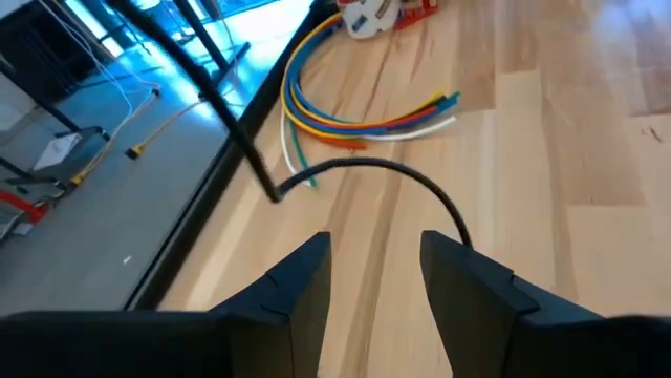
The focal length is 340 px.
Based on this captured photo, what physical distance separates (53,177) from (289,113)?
9.614ft

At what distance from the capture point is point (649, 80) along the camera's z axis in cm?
26.7

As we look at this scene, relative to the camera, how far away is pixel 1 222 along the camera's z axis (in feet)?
7.827

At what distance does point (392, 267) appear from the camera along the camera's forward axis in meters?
0.245

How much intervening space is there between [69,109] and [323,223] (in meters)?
4.427

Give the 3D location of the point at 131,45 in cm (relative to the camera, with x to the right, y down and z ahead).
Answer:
(-249.9, -176.9, 405.7)

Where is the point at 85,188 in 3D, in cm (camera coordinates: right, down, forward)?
(-179.8, -2.8, 238.6)

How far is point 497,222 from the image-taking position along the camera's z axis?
0.238m

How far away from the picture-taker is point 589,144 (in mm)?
250

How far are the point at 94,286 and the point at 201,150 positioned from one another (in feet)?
3.057

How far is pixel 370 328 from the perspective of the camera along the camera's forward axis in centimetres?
22.3

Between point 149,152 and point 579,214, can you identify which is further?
point 149,152

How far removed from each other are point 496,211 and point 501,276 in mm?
189

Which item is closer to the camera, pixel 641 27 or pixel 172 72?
pixel 641 27

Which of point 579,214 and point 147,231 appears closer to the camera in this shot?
point 579,214

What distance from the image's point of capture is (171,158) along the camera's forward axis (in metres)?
2.216

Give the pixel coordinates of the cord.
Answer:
(367,162)

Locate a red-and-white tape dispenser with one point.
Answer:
(377,13)

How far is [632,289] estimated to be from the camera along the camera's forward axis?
0.606ft
